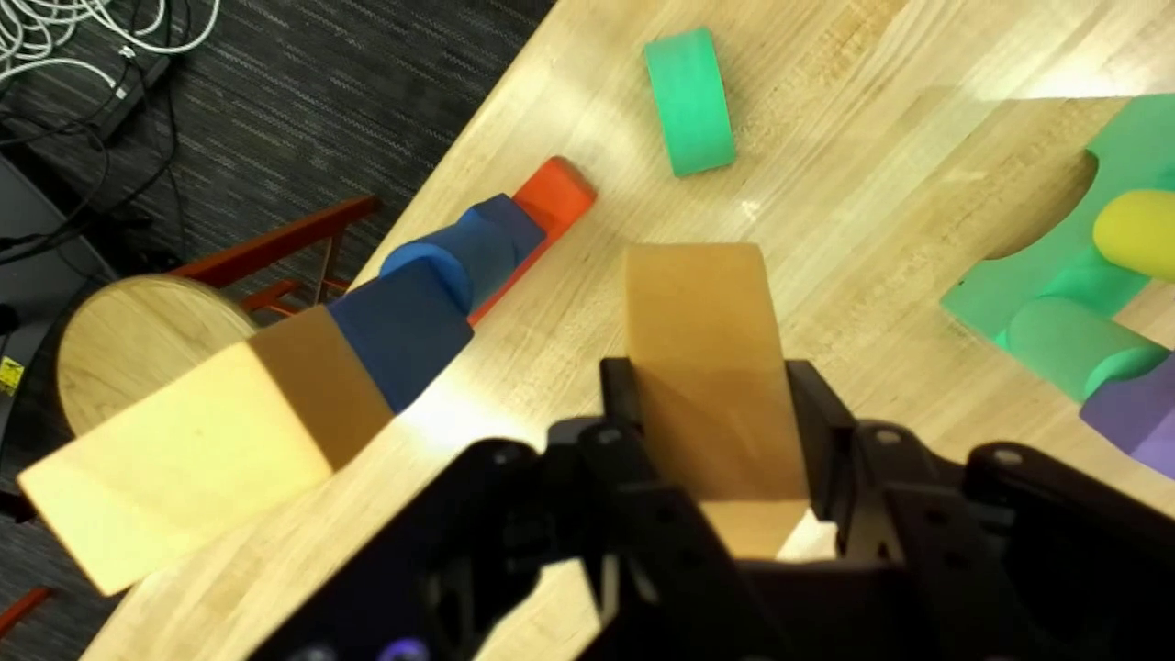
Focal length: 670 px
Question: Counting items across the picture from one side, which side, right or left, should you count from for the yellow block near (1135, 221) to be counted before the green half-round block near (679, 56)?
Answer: right

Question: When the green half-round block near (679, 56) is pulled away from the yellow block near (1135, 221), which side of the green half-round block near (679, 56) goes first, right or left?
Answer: left

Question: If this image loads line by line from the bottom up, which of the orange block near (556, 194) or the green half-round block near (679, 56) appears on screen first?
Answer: the orange block

